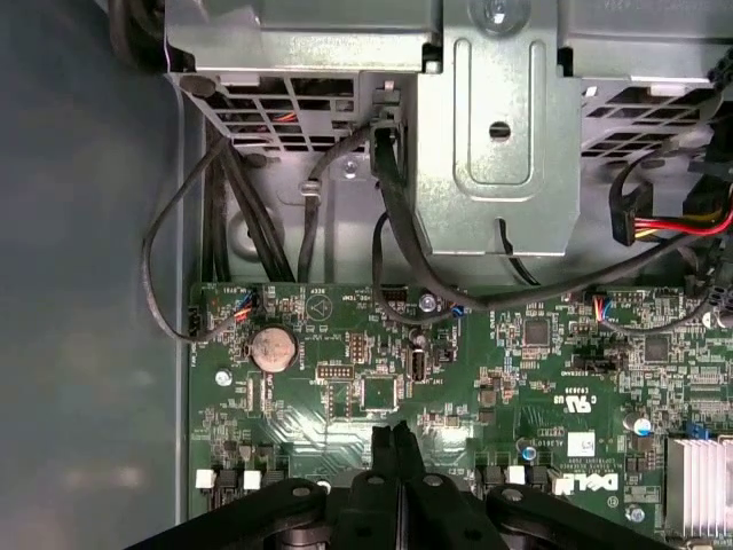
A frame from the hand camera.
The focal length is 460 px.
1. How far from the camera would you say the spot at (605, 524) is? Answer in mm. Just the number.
95
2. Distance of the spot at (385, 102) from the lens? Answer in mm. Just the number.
154
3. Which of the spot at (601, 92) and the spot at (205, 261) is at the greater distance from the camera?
spot at (205, 261)
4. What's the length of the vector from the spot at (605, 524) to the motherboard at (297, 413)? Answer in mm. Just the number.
143
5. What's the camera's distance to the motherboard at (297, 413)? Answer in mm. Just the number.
211
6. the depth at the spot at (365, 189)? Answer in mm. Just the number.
226
